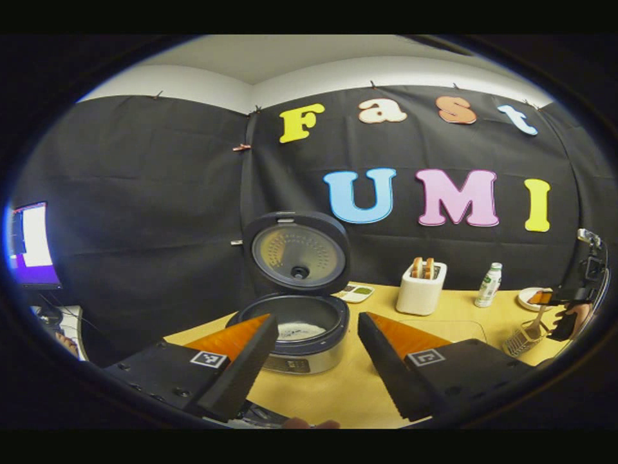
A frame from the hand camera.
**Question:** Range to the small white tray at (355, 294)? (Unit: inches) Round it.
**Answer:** 30 inches or so.

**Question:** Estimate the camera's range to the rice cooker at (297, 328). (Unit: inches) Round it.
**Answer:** Roughly 19 inches from the viewpoint.

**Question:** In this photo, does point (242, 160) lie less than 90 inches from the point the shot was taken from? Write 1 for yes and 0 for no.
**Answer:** 1

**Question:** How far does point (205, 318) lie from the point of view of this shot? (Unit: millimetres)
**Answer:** 956 millimetres, roughly.

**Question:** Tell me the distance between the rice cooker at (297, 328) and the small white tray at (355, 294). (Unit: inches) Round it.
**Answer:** Roughly 14 inches in a straight line.

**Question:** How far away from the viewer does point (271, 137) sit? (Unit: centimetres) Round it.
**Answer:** About 102 centimetres from the camera.

